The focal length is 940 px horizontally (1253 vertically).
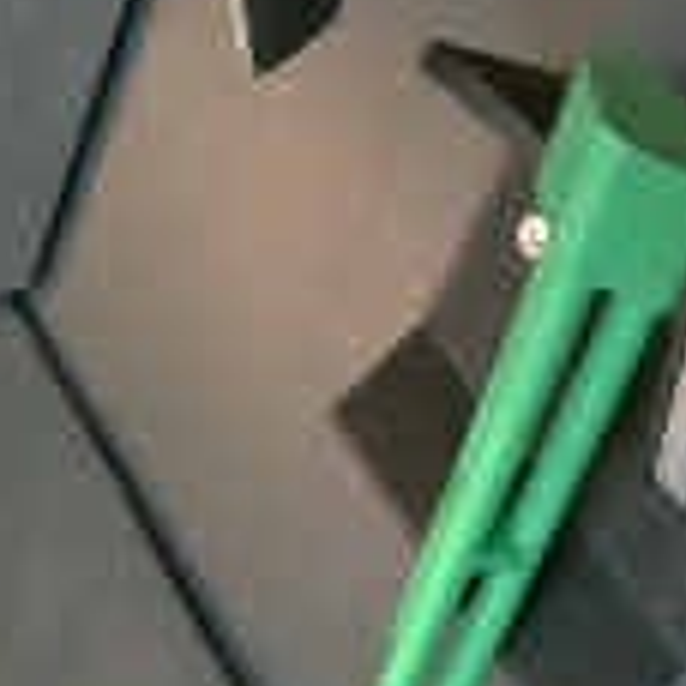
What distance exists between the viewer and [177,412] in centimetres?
40.9

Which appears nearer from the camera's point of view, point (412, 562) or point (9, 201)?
point (412, 562)

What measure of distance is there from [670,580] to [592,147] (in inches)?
5.08

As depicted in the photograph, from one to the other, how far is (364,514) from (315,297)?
64 millimetres

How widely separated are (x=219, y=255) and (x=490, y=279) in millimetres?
129

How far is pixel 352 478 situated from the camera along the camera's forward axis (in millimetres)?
353

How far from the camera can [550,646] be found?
27.5 cm

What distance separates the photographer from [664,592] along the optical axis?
27.4 centimetres

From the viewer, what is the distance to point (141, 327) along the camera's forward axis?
16.50 inches

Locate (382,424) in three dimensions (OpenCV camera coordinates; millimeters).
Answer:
(13, 20, 306)

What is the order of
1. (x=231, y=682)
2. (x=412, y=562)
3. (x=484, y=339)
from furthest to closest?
(x=231, y=682), (x=412, y=562), (x=484, y=339)

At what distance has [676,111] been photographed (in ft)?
0.67

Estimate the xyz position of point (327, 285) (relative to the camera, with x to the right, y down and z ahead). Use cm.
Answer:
(-0.5, -1.6, 35.4)

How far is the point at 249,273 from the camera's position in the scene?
1.238ft

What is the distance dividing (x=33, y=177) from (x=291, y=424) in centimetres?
15.5

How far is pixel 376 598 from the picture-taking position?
35.0 centimetres

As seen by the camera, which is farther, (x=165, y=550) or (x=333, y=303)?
(x=165, y=550)

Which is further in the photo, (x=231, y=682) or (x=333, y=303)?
(x=231, y=682)

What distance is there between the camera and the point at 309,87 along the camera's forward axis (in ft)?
1.16

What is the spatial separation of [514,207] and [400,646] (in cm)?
10.9

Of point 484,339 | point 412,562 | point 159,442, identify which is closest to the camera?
point 484,339

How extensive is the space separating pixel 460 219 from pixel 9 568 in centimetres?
23.4

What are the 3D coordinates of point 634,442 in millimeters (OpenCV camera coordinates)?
(88, 23, 276)
